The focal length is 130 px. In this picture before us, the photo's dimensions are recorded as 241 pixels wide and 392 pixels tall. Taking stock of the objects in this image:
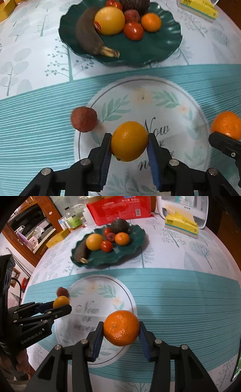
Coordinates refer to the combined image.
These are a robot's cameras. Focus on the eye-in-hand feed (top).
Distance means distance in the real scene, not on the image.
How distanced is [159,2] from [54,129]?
0.423 meters

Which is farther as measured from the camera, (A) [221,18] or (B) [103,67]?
(A) [221,18]

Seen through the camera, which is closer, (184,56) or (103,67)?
(103,67)

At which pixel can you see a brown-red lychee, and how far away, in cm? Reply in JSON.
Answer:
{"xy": [83, 119], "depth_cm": 14.2}

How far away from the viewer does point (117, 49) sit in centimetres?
20.9

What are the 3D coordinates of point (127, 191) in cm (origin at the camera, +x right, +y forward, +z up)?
(0.8, 13.7, -11.7)

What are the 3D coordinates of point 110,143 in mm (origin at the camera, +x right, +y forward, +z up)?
(-9, 105, -37)

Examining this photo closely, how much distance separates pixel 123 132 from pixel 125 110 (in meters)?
0.077

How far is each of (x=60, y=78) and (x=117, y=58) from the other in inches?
3.61

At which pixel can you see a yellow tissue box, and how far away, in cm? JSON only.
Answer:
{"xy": [197, 2], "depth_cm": 27.6}

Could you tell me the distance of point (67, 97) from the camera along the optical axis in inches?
7.03

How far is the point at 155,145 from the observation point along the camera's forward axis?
94mm

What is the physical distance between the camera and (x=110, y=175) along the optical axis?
14.4 centimetres

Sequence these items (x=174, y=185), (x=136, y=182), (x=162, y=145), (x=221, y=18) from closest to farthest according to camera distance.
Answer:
(x=174, y=185), (x=136, y=182), (x=162, y=145), (x=221, y=18)

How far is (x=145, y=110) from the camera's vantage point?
181 mm

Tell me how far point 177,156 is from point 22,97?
0.252 metres

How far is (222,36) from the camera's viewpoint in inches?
11.47

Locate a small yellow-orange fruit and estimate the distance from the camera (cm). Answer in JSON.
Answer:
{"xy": [128, 137], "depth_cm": 10.0}

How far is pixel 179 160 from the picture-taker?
74 mm

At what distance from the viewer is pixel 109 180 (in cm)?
14.1

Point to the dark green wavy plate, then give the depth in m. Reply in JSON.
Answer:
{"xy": [150, 56], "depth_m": 0.194}
